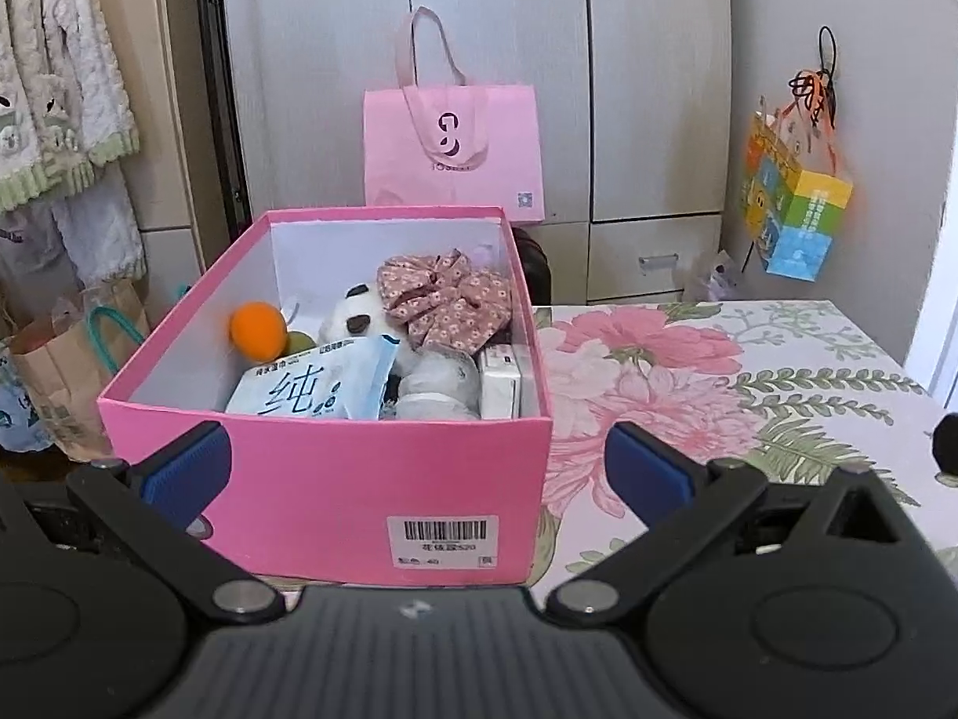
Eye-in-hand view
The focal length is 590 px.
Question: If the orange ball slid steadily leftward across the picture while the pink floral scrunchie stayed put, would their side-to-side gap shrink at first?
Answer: no

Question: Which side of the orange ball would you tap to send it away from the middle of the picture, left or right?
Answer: right

